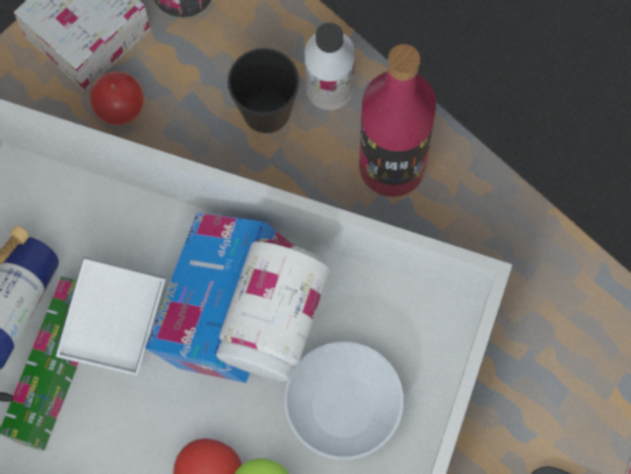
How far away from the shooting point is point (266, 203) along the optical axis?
5.489 feet

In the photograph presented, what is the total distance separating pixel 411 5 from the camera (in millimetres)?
2702

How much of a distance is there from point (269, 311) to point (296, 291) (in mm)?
34

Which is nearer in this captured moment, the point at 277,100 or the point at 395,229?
the point at 395,229

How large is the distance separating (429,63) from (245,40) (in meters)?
0.882

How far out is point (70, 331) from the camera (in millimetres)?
1672

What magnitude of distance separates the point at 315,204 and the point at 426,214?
174 mm

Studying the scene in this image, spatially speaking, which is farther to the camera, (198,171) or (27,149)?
(27,149)

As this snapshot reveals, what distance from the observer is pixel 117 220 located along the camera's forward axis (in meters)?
1.770

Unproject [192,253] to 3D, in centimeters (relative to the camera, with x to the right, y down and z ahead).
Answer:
(-13.1, 1.7, 169.3)

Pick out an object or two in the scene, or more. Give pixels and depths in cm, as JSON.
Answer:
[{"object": "bottle", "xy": [396, 125], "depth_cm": 158.6}]

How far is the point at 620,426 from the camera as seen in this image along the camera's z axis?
1.700 m

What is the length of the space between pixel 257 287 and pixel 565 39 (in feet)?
4.142

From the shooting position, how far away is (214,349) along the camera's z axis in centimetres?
162.3

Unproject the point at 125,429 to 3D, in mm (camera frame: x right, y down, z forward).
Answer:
(-204, 206, 1701)

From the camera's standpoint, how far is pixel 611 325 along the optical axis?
1732mm

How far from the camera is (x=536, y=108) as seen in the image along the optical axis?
2645 mm
